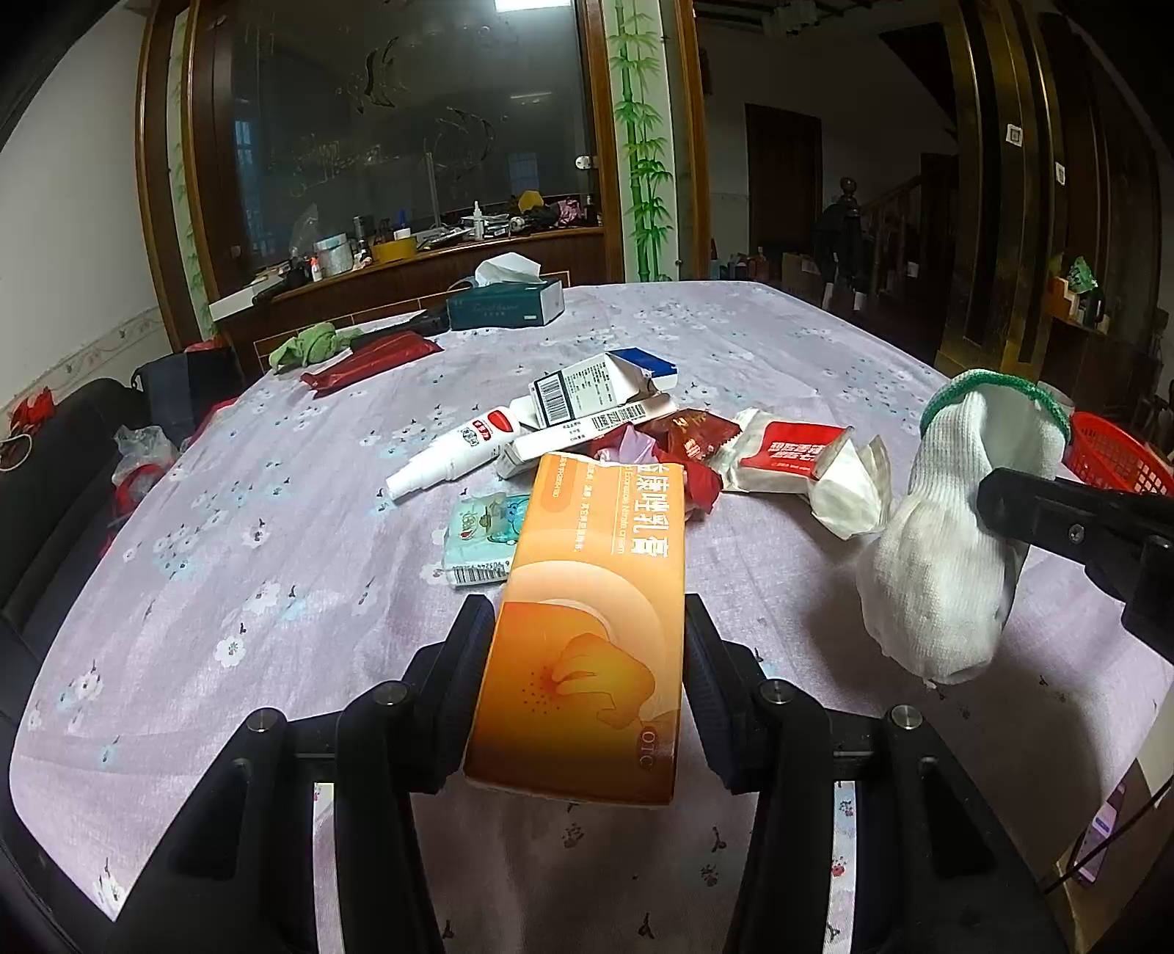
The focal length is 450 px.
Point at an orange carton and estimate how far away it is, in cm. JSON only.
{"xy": [608, 529], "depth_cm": 12.1}
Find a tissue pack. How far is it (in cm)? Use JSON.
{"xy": [793, 458], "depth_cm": 22.0}
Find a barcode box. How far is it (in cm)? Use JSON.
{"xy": [587, 386], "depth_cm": 27.6}
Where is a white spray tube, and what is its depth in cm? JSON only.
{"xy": [456, 456], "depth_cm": 27.2}
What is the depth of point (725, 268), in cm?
397.1
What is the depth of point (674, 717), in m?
0.086
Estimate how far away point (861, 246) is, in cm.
234.2
